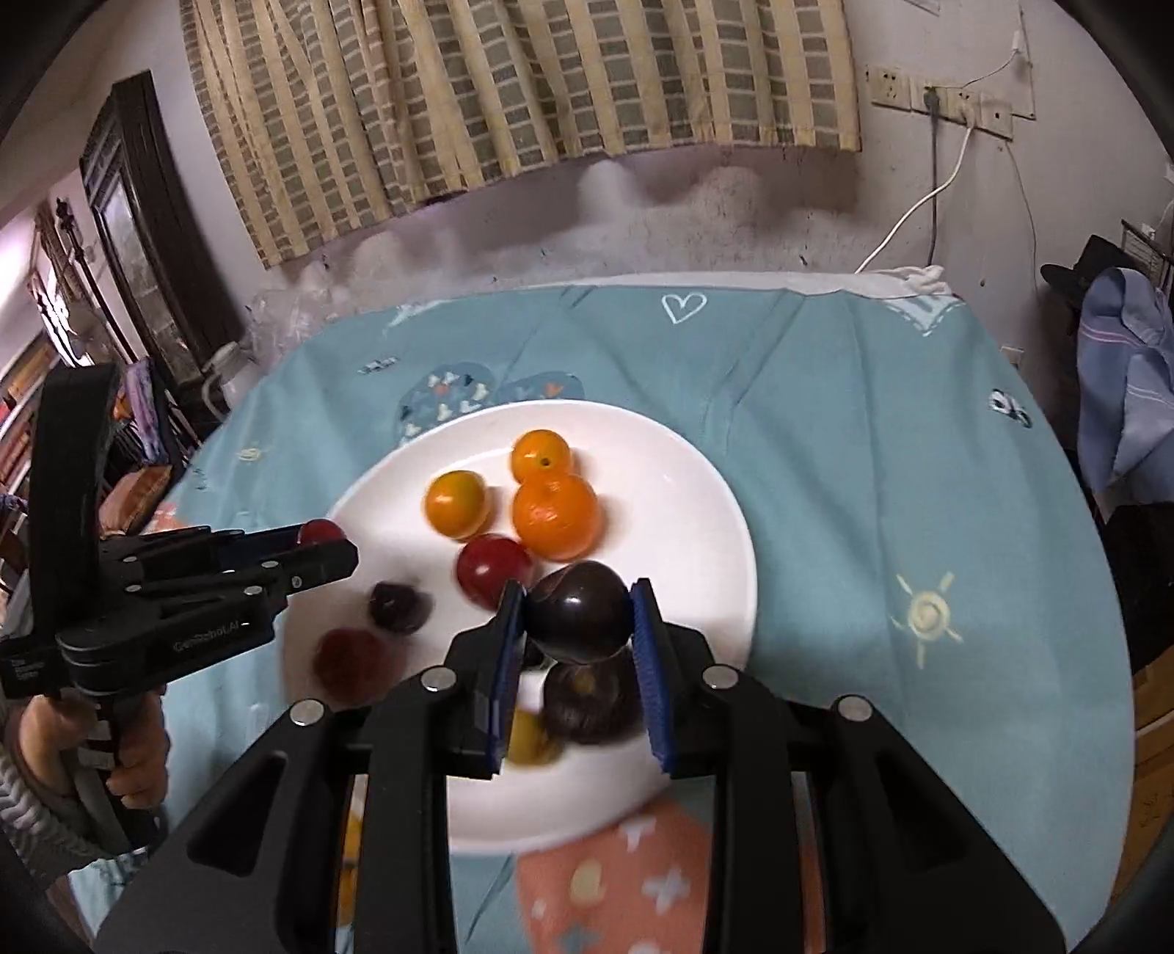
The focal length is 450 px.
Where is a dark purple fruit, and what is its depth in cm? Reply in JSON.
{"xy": [580, 613], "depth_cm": 11.1}
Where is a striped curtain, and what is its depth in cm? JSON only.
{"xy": [514, 96], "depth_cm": 55.4}
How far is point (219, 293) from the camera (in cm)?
109.3
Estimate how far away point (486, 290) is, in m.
1.025
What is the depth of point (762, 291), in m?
0.375
